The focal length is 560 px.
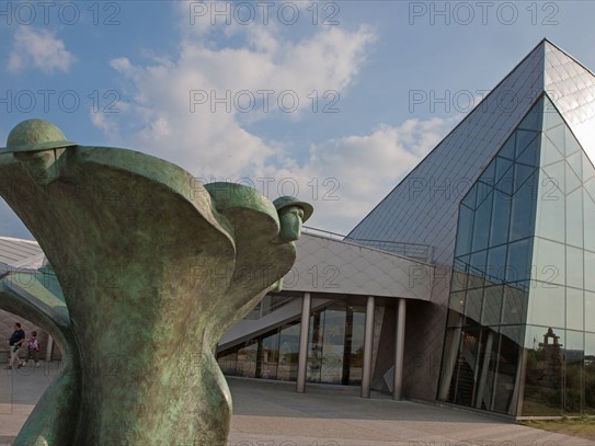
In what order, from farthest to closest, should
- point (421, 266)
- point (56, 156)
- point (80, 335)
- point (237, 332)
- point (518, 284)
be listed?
point (237, 332), point (421, 266), point (518, 284), point (80, 335), point (56, 156)

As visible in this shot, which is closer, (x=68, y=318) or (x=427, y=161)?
(x=68, y=318)

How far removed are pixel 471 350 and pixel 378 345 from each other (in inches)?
342

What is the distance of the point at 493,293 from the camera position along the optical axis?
51.8ft

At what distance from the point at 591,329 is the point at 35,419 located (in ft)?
51.6

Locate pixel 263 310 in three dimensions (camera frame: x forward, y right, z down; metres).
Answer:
(23.08, -1.40, 3.61)

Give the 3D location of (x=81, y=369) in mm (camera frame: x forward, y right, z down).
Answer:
(4471, -1723, 1172)

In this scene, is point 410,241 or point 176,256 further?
point 410,241

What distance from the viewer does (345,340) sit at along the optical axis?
2430cm

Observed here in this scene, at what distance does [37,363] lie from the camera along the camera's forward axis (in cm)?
2057

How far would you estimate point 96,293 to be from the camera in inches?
162

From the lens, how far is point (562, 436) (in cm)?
1158

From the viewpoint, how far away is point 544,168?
1580 centimetres

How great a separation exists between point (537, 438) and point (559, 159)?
8.47 meters

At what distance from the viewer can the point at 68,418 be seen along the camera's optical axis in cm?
421

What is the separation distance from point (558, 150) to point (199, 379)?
48.3 ft

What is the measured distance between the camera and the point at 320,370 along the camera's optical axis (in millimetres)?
23969

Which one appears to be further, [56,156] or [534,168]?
[534,168]

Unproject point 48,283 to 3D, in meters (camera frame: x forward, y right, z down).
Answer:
(5.50, -2.44, 0.59)

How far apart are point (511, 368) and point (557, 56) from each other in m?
10.1

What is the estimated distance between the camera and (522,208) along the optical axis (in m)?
15.7

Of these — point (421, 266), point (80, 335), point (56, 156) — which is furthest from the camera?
point (421, 266)

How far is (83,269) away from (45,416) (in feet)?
3.60
